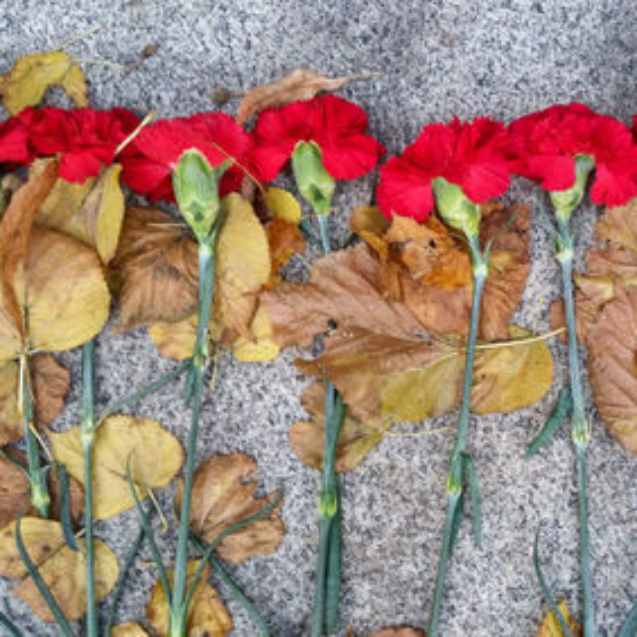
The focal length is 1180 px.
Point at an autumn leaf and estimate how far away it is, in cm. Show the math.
Pixel: (120, 459)
Opposite edges: (55, 459), (181, 457)
Span in the image = √((181 - 55)² + (459 - 457)²) = 126 px
Actual span ≈ 6.1 cm
Depth = focal length · actual span / span in the image = 1180 · 6.1 / 126 = 57.1 cm
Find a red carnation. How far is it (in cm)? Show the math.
Pixel: (450, 163)
Opposite edges: (376, 195), (509, 141)
Span in the image = √((509 - 376)² + (195 - 141)²) = 144 px
Actual span ≈ 6.5 cm
Depth = focal length · actual span / span in the image = 1180 · 6.5 / 144 = 53.3 cm
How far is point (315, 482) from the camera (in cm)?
57.4
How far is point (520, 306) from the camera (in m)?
0.576
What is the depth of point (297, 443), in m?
0.567
